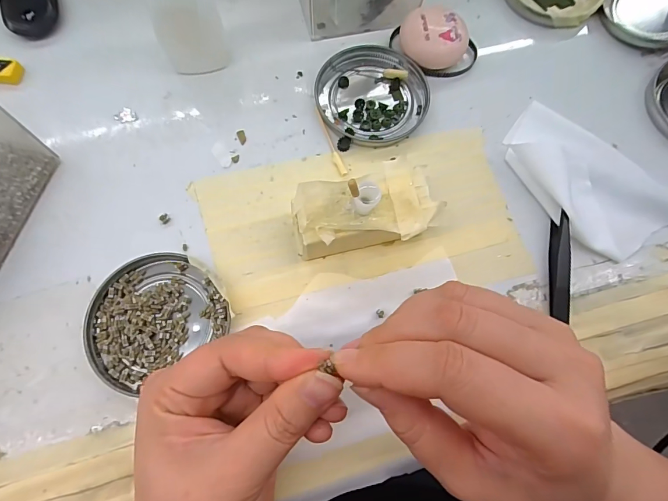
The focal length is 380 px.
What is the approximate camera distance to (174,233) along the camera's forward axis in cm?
24.3

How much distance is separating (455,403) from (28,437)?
231 millimetres

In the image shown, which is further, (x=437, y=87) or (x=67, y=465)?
(x=437, y=87)

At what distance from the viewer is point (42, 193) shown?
0.807 feet

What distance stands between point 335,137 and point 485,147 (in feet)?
0.350

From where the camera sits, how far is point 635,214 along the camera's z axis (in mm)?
253

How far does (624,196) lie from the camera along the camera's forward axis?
10.06 inches

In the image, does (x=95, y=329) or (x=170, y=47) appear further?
(x=170, y=47)

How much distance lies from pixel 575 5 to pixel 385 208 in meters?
0.255

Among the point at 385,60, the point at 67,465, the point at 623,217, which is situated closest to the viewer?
the point at 67,465

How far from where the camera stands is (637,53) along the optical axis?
0.299m

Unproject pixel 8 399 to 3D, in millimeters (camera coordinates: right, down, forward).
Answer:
(-182, 83, 213)

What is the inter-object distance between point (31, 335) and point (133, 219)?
88mm

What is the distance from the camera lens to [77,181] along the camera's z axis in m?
0.251

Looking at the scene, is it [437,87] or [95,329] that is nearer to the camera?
[95,329]

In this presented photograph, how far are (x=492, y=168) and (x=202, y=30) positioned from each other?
0.214 metres

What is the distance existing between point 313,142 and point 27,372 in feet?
0.727

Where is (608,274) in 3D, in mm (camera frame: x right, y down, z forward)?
(177, 16, 245)

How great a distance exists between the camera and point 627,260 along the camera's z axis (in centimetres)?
24.7

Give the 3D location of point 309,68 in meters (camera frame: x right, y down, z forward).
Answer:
(-0.018, -0.134, 0.281)

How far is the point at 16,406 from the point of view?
0.212 meters

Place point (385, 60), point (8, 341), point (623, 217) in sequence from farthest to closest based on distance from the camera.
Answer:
point (385, 60) > point (623, 217) > point (8, 341)

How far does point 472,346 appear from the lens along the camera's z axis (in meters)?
0.129
